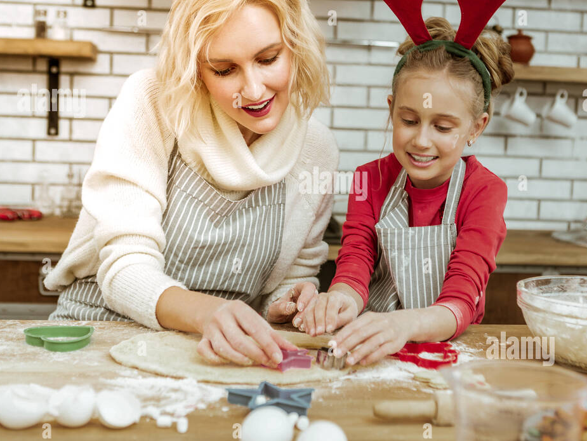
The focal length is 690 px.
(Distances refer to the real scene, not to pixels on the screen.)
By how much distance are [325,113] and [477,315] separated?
5.67 feet

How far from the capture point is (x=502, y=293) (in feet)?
8.56

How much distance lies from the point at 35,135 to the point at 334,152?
1.79 metres

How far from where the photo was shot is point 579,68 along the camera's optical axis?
115 inches

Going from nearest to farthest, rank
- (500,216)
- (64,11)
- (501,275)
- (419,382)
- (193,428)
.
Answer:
(193,428) → (419,382) → (500,216) → (501,275) → (64,11)

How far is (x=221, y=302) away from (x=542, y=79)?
2.11 m

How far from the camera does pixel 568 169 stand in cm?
326

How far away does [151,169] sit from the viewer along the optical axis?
1.61 metres

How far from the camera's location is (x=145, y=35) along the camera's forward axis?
3.13 m

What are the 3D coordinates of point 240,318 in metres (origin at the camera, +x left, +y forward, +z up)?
(0.09, 1.16, -0.17)

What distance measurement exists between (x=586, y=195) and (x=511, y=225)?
40cm

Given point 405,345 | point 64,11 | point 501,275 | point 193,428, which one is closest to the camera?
point 193,428

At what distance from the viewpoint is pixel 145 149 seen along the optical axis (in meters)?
1.63

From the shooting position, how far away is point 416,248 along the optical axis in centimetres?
164

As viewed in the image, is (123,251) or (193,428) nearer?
(193,428)

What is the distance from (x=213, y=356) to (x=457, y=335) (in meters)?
0.52

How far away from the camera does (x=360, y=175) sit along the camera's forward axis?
1.81 metres

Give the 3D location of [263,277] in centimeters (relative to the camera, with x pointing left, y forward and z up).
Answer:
(8, 184, -15)

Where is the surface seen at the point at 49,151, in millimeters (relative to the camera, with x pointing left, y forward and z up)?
(1103, 3176, 313)

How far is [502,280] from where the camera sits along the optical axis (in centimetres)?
261

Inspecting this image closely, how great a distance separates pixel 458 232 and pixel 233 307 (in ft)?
2.17

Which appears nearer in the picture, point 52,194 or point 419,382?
point 419,382

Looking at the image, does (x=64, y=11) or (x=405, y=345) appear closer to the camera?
(x=405, y=345)
